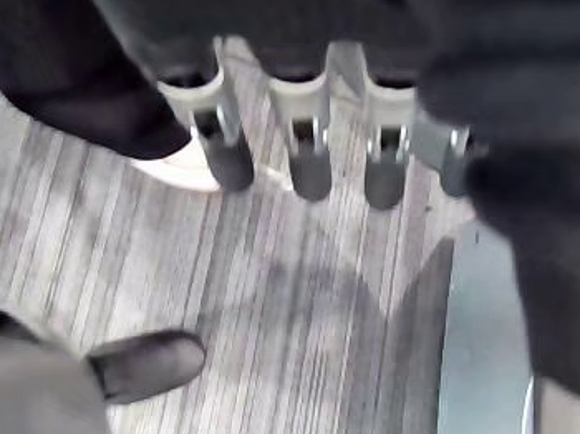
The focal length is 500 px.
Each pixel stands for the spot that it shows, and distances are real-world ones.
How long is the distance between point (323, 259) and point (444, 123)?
59.3 centimetres

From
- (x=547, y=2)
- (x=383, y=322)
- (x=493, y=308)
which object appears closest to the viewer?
(x=547, y=2)

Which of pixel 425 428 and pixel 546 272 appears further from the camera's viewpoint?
pixel 425 428

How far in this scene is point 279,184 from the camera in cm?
66.7

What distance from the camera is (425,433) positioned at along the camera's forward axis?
0.618 meters

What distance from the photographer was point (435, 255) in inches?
27.29

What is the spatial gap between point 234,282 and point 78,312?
16.7cm

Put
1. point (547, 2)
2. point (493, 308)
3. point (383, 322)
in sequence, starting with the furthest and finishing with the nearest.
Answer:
point (383, 322)
point (493, 308)
point (547, 2)

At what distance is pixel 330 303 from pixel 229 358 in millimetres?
142

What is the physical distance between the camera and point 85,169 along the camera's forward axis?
62.0 centimetres

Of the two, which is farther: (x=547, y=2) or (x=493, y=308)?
(x=493, y=308)

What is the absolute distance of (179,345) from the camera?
0.583 meters

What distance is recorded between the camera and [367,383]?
0.620 metres

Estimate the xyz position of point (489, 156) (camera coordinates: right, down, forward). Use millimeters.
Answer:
(27, -8, 66)

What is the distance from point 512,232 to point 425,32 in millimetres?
29

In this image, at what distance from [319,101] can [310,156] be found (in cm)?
3.0

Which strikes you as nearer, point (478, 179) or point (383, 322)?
point (478, 179)

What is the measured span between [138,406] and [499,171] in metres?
0.576

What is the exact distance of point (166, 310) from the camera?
0.594 metres

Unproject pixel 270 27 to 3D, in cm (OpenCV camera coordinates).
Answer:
(-0.2, -2.6, 7.7)

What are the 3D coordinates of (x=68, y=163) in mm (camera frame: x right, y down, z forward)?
(-241, -56, 619)

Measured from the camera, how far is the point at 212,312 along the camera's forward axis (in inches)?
23.83

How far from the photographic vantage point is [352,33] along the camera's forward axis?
0.071 metres
